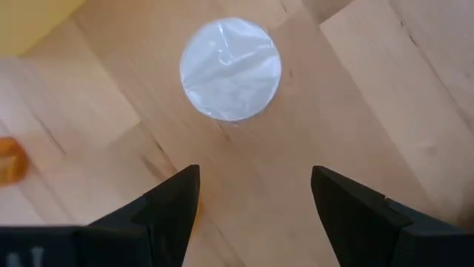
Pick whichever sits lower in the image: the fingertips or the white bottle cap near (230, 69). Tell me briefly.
In the image, the fingertips appear lower than the white bottle cap near (230, 69).
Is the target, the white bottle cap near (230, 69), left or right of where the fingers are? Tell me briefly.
My answer: left.
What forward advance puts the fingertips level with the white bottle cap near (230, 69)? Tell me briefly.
About 67 mm.
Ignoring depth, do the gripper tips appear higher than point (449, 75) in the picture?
No.
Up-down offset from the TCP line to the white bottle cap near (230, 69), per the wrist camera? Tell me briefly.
39 mm up in the wrist view.
